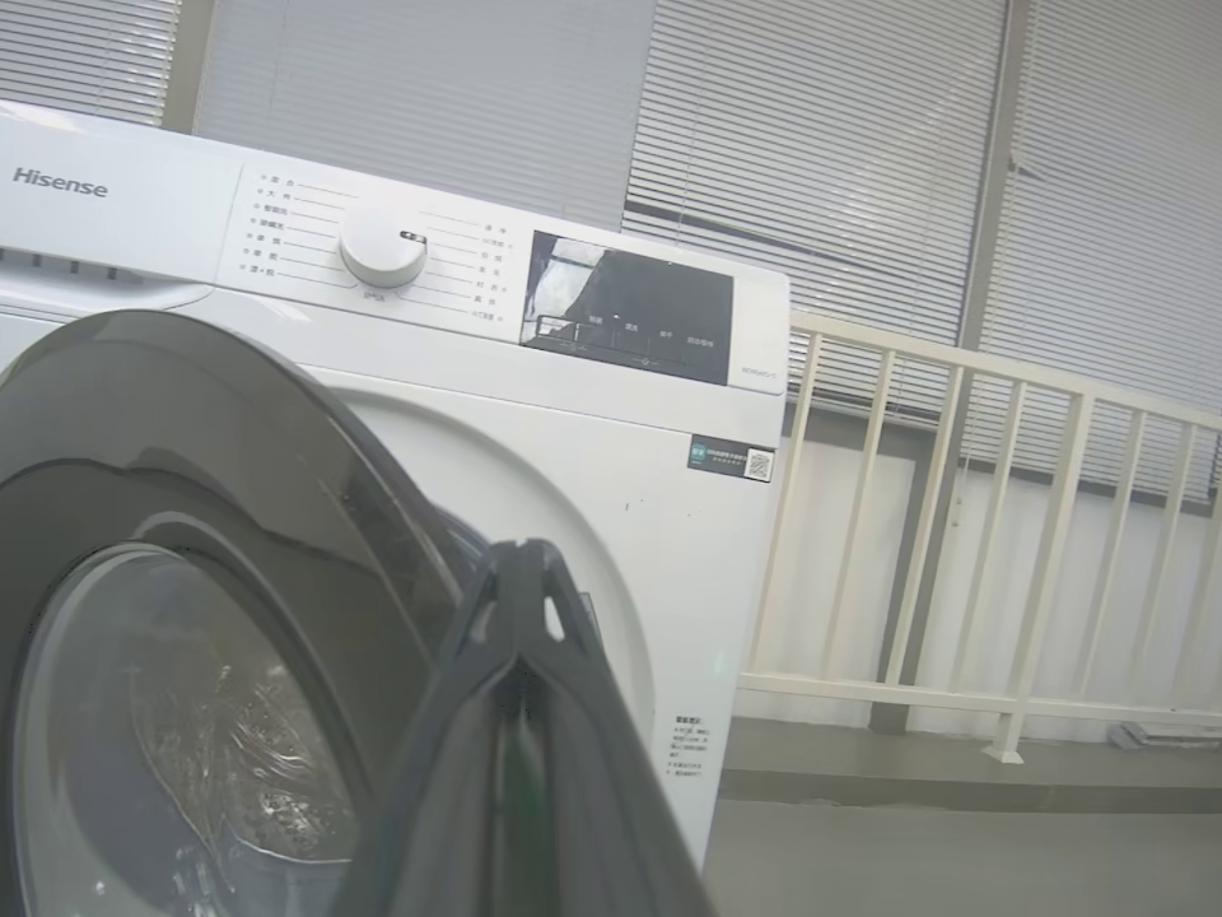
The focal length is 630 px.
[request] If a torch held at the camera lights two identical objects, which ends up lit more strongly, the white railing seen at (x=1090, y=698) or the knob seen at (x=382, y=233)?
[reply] the knob
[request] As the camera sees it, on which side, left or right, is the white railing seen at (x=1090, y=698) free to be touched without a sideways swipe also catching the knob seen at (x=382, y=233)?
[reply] right
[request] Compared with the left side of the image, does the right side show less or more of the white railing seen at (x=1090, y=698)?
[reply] more
